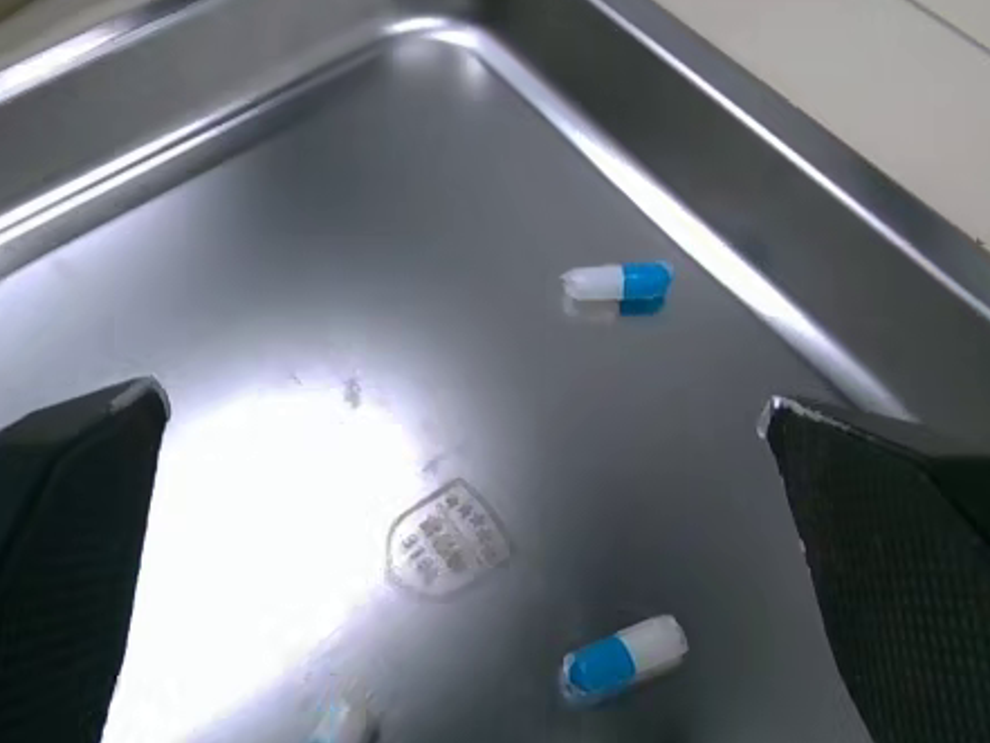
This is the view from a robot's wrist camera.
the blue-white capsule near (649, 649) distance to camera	159 millimeters
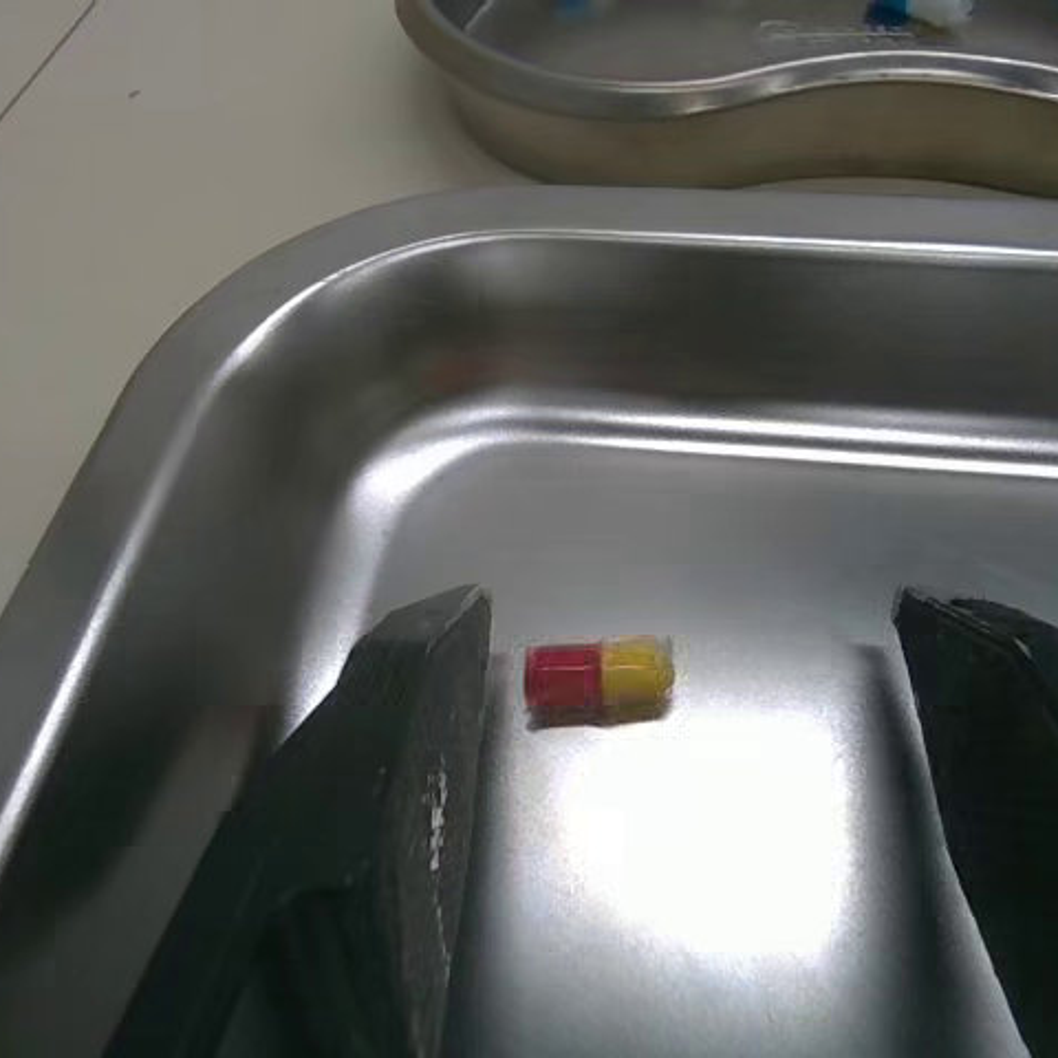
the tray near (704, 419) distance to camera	133 millimeters
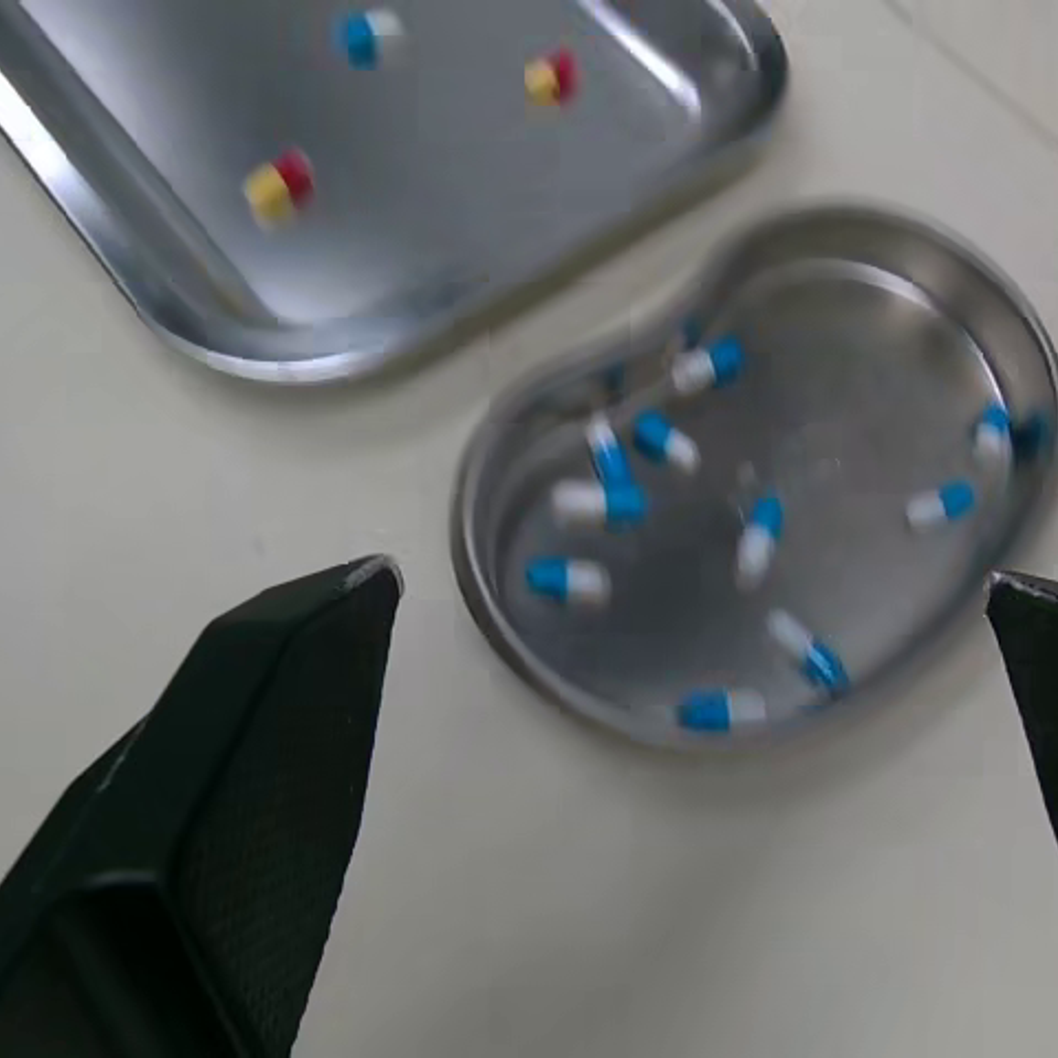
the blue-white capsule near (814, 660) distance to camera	214 millimeters
